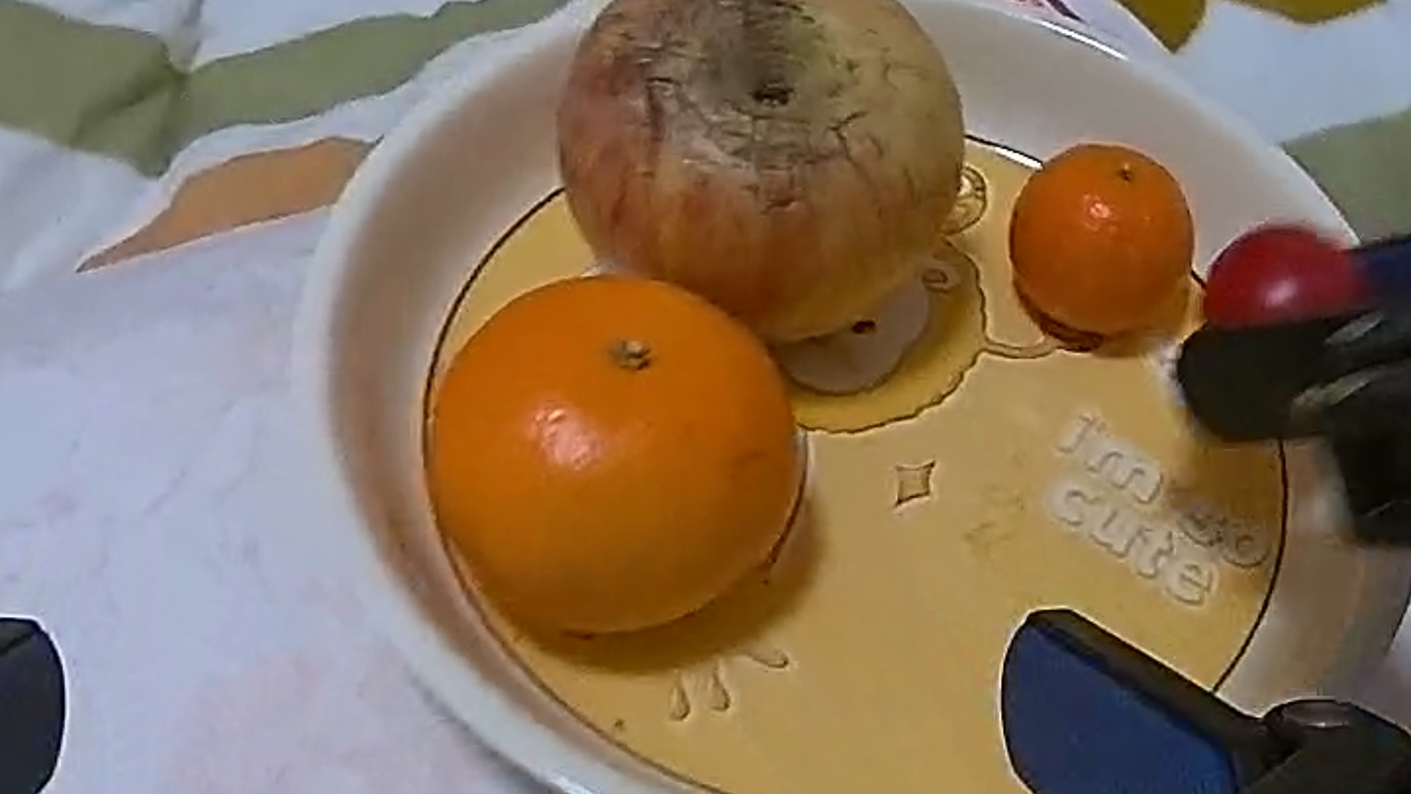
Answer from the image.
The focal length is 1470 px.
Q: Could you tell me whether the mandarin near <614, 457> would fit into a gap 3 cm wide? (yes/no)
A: No
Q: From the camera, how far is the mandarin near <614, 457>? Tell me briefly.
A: Seen from the camera, the mandarin near <614, 457> lies at a depth of 21.4 cm.
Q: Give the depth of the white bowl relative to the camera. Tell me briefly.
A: The camera is separated from the white bowl by 28.6 cm.
